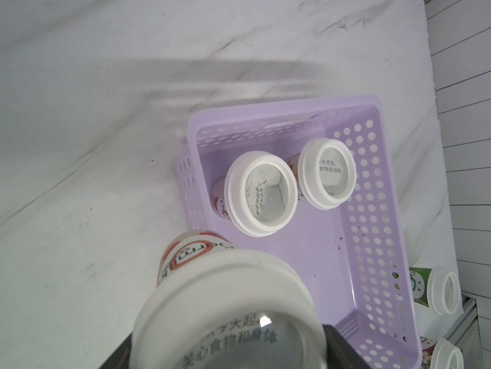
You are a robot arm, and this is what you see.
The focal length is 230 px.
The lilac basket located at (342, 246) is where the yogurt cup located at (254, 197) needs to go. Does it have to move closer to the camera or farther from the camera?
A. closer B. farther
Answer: B
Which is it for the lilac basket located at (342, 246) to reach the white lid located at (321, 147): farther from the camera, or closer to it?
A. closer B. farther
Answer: A
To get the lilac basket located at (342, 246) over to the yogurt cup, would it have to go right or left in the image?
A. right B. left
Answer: B
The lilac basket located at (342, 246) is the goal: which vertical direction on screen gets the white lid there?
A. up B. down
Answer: B
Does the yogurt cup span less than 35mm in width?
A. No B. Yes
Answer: A
